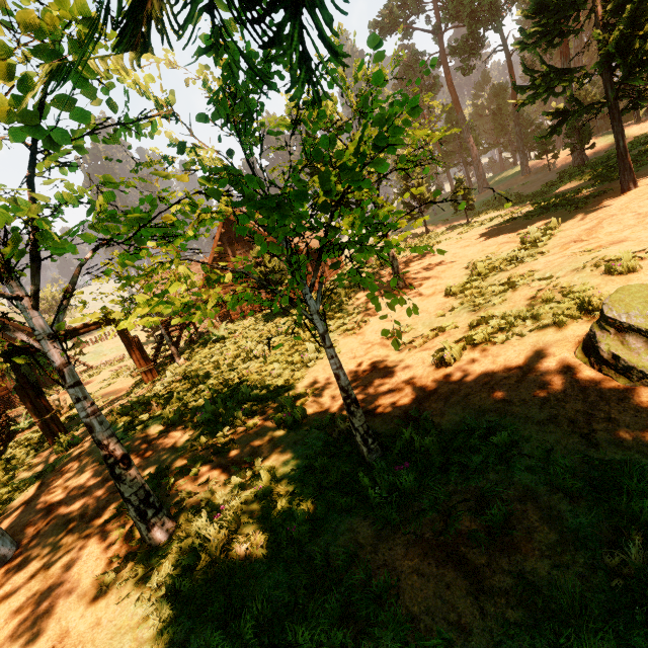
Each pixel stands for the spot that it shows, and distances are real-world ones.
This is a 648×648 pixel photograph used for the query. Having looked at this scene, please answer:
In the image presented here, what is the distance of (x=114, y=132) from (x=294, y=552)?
6.23 m

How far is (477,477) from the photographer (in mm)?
3557

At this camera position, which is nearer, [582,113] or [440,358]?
[440,358]

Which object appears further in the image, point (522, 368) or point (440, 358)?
point (440, 358)

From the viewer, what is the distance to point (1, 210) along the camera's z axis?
1.91 metres

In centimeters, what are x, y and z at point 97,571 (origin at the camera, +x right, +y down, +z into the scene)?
(-314, 344, 450)

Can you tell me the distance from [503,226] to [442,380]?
11.3 metres

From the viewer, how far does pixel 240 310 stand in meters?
24.7

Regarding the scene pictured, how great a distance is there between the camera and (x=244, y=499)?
471 centimetres

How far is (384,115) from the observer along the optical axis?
2.52 metres

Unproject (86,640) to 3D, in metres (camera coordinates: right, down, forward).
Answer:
(-2.58, 3.44, 3.52)

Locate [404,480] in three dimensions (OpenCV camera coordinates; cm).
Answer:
(93, 180, 374)

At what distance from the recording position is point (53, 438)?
39.1ft

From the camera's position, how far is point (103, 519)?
5723 mm

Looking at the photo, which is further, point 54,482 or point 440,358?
point 54,482

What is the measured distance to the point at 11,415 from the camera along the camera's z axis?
798 inches

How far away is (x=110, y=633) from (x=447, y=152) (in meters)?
51.7

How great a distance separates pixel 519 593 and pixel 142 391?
47.1 feet

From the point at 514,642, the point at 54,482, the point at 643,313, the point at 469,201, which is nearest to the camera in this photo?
the point at 514,642

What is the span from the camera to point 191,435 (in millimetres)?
7789

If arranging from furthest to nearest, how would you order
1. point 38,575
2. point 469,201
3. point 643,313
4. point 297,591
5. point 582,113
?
point 469,201 > point 582,113 > point 38,575 > point 643,313 > point 297,591

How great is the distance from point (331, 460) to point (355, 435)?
73 centimetres

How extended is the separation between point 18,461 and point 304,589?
44.9 ft
